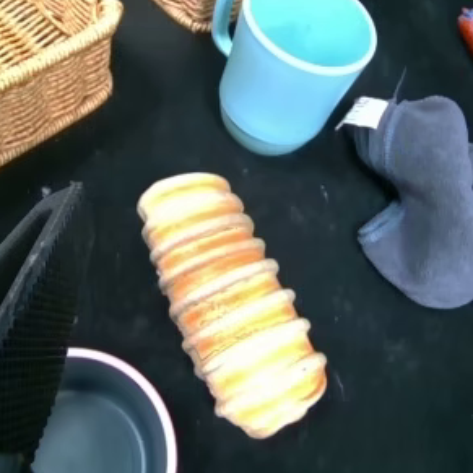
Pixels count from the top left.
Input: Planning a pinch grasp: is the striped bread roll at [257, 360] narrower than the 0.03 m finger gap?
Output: no
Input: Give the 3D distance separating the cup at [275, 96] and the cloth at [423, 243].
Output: 0.130 m
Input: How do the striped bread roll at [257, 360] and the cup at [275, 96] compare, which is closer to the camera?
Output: the striped bread roll
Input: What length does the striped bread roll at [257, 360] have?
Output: 0.140 m
